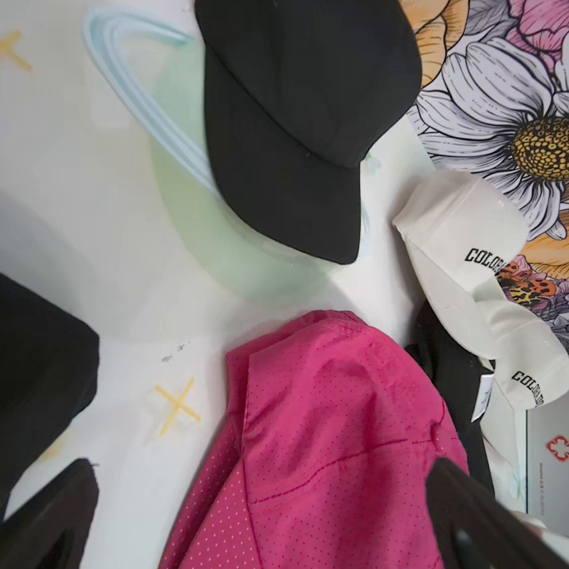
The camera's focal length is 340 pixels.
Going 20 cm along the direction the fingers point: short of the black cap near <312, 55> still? yes
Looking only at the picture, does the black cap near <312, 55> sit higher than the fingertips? Yes.
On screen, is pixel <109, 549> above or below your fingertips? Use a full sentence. In the image, pixel <109, 549> is below the fingertips.
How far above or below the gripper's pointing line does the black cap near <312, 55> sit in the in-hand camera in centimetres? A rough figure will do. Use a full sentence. The gripper's vertical error to the black cap near <312, 55>, expressed in its own frame, is 12 cm up.
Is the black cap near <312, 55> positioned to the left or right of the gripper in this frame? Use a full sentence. To reach the black cap near <312, 55>, the hand has to go right.
